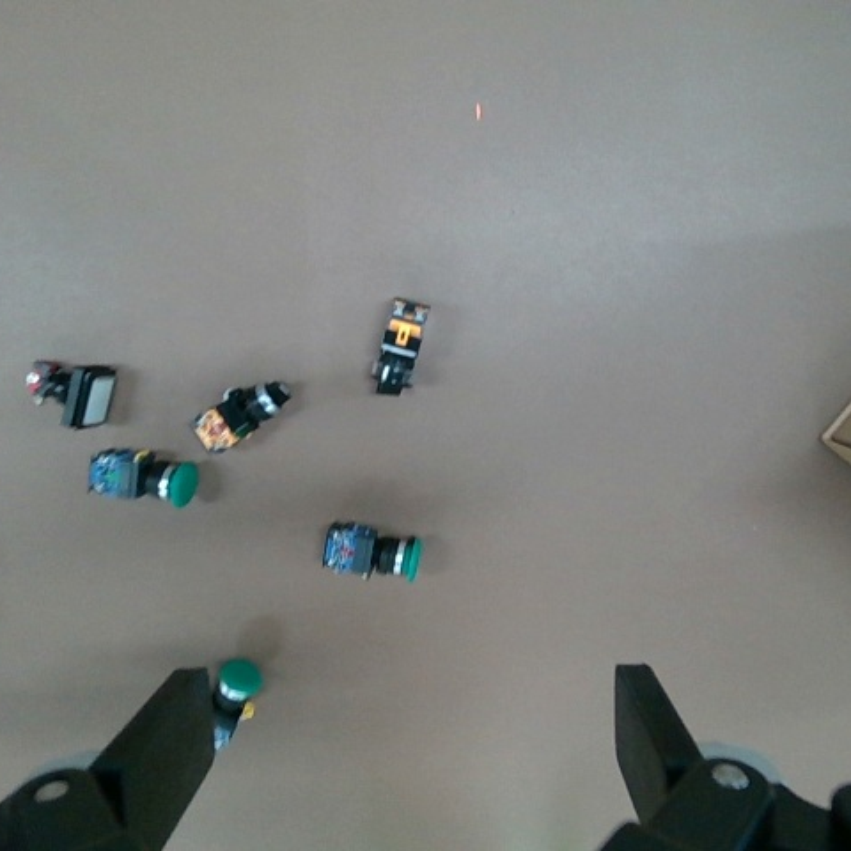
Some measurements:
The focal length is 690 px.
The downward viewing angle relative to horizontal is 79 degrees.
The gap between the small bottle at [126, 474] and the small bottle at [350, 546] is 114 millimetres.
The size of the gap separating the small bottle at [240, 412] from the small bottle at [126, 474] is 24 millimetres.
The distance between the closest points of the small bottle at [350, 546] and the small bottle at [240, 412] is 99 millimetres.
